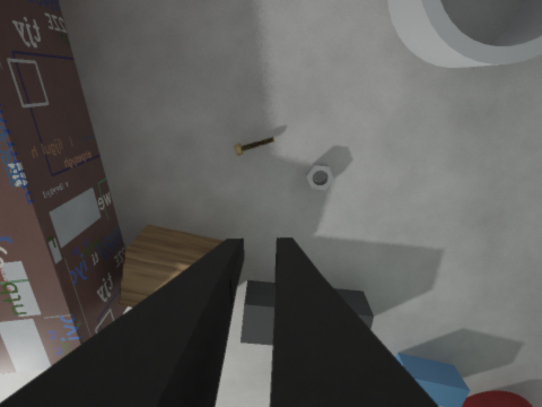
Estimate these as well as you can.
**Question:** The nut at <323, 183> farther than the box at <10, 193> by?
A: 6.7 cm
B: 31.2 cm
C: 14.5 cm
D: 67.3 cm
**Answer:** A

**Question:** what is distance of the bolt at <252, 145> to the camera
A: 23.4 cm
B: 12.0 cm
C: 45.8 cm
**Answer:** A

**Question:** depth of the block at <158, 260>
A: 36.2 cm
B: 22.0 cm
**Answer:** B

**Question:** How far away from the viewer does the point at <171, 95> sit?
A: 46.6 cm
B: 23.0 cm
**Answer:** B

**Question:** Report the depth value at the point at <146, 197>.
A: 14.7 cm
B: 25.1 cm
**Answer:** B

**Question:** Can you measure the point at <344, 182> to the box at <10, 193>?
A: 86.6 cm
B: 40.2 cm
C: 18.7 cm
**Answer:** C

**Question:** At what distance from the camera does the point at <344, 182> appear?
A: 24.7 cm
B: 15.4 cm
C: 9.6 cm
**Answer:** A

